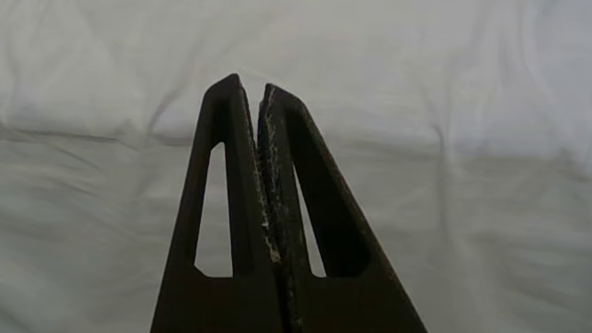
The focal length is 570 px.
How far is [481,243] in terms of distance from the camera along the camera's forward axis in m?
0.334

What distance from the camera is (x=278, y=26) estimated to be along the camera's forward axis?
1.027 ft

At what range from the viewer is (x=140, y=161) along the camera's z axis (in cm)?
31.2

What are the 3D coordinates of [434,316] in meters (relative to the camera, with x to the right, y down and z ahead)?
(0.082, 0.090, 0.370)

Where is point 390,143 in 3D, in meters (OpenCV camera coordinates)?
(0.047, -0.013, 0.305)

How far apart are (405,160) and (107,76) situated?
0.539 ft

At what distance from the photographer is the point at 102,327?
39.9 cm

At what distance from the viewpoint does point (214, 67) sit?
0.304 m

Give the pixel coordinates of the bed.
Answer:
(213, 178)

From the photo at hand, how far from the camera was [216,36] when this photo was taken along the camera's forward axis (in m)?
0.309

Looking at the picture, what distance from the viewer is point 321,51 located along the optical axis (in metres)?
0.310

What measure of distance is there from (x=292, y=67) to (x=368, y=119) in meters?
0.047

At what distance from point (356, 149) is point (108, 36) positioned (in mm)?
149

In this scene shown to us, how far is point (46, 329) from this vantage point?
394 mm

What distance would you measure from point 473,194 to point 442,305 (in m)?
0.083
